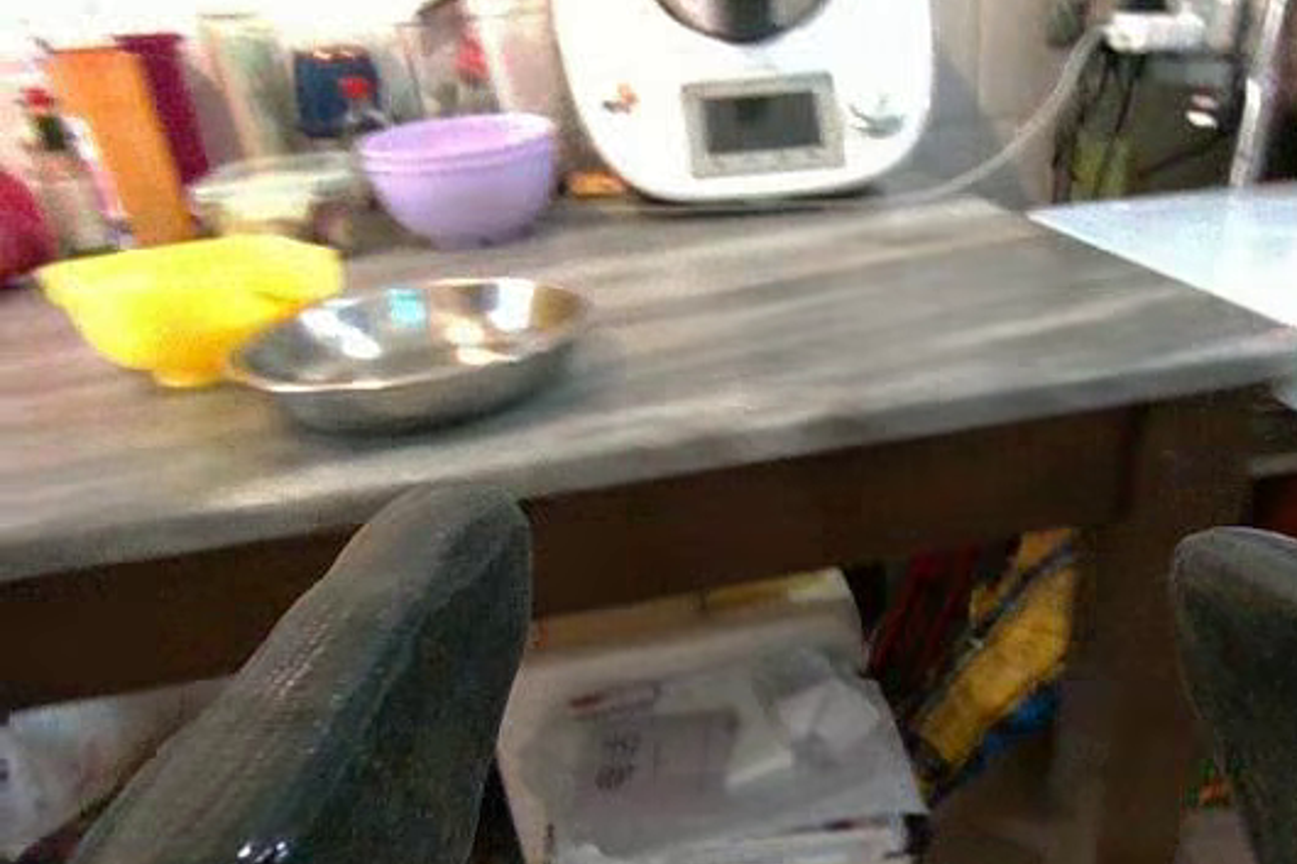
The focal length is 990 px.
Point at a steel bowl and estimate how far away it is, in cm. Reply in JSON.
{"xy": [405, 351], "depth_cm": 48.7}
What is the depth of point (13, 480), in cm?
39.5
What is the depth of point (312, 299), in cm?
47.0
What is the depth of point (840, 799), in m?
0.829
